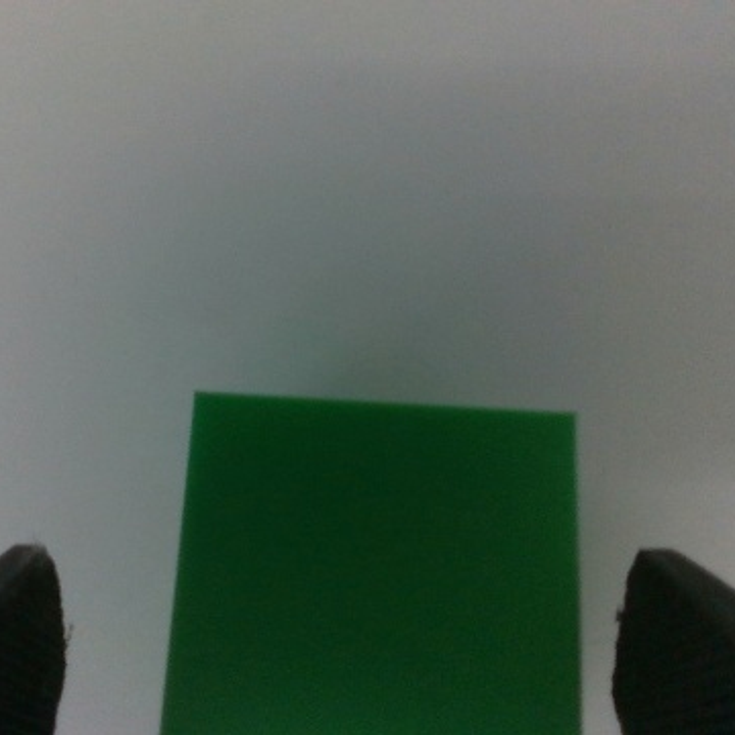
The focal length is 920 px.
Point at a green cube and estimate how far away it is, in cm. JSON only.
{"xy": [378, 605], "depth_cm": 11.9}
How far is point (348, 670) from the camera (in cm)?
11.7
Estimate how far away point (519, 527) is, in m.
0.122
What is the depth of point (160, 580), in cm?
16.2
